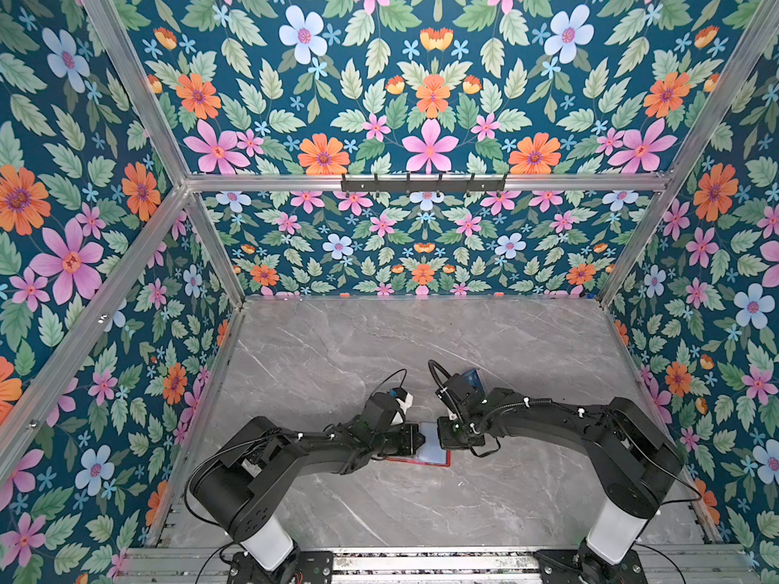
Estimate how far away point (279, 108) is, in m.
0.831
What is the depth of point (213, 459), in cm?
48.8
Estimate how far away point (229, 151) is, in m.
0.901
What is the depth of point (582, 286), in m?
1.244
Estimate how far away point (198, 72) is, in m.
0.777
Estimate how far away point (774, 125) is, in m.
0.704
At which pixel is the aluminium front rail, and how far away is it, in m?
(139, 577), 0.776 m
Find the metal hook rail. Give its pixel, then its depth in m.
(408, 187), 0.944 m
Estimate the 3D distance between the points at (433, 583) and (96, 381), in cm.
74.7
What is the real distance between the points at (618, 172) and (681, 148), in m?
0.132
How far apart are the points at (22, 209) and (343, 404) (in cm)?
69.6
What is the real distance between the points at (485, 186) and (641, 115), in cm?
35.7
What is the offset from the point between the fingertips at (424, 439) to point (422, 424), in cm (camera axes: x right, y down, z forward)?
-0.3, -2.7, 3.3
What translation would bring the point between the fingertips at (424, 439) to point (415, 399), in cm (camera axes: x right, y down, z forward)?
-1.8, -7.7, 10.0
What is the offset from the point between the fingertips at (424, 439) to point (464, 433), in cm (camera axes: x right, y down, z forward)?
7.4, -4.7, -13.0
